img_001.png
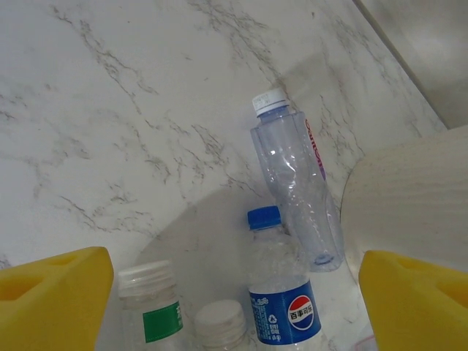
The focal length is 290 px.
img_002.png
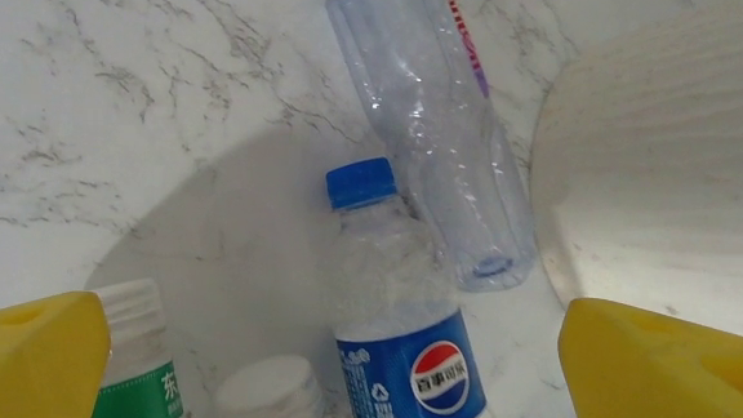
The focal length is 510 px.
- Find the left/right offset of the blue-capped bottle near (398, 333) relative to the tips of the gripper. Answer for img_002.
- Right 2.5 cm.
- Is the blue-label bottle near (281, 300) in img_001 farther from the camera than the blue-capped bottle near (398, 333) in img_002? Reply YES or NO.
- YES.
